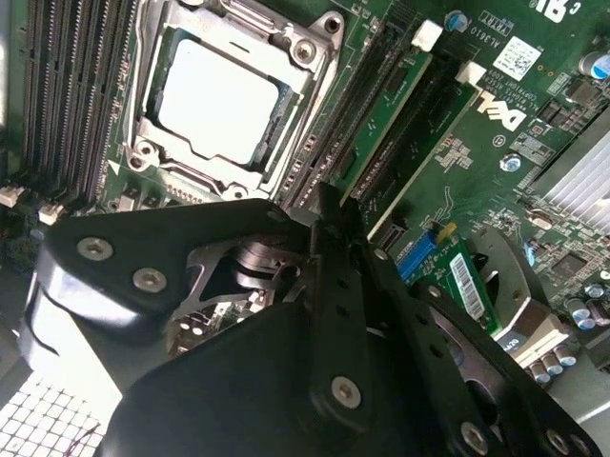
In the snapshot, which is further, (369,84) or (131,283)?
(369,84)

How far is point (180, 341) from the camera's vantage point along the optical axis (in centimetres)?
23.1

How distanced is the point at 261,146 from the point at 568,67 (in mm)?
122

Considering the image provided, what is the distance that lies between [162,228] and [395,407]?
0.209 ft

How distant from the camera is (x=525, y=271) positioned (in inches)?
4.94

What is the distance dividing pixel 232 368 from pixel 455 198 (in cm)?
13.9

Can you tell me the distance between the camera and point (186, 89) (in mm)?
153

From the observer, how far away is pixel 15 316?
0.691 ft

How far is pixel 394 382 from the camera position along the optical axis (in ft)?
0.265

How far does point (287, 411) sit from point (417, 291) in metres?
0.067

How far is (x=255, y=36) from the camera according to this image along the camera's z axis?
140 mm

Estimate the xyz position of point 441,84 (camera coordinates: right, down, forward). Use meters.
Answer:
(0.054, -0.055, 0.146)

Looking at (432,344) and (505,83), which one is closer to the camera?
(432,344)

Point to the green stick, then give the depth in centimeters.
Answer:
(386, 118), 14.6 centimeters

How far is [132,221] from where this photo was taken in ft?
0.281

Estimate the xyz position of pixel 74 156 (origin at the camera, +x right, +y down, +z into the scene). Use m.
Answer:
(-0.111, -0.033, 0.181)

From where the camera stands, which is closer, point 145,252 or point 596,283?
point 145,252

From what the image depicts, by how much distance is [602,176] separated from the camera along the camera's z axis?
147 mm
